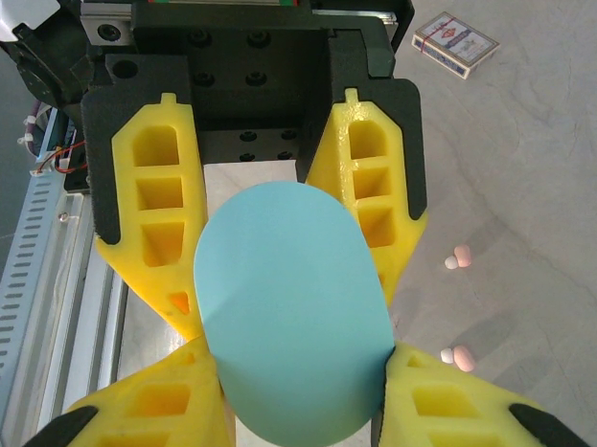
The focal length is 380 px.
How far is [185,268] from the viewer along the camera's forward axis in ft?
0.297

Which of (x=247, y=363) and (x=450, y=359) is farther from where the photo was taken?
(x=450, y=359)

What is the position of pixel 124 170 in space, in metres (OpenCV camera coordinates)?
(-0.042, -0.013, 0.089)

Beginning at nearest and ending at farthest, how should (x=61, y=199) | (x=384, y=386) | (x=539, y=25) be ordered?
(x=384, y=386) → (x=61, y=199) → (x=539, y=25)

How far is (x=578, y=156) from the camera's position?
0.405m

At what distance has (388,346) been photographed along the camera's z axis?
0.082 metres

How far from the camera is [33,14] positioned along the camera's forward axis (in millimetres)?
307

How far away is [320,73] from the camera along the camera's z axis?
0.365ft

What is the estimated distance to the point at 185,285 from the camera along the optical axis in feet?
0.296

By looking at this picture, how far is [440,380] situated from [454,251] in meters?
0.313

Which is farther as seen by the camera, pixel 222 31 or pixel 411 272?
pixel 411 272

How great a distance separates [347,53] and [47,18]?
33.6 cm

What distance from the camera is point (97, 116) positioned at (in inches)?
3.51

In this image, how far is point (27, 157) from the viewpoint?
45.3 centimetres

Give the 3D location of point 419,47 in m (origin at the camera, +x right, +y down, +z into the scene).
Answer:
(0.156, -0.228, 0.485)

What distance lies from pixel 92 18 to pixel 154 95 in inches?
1.27

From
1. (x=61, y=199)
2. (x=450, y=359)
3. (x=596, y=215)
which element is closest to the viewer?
(x=450, y=359)

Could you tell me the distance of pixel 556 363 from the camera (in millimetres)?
317

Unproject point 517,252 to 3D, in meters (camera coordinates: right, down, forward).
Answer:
(0.212, 0.028, 0.362)

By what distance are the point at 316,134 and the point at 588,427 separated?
343 mm

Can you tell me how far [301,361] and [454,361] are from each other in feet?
0.944

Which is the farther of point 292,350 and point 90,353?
point 90,353

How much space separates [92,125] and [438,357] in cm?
32.2
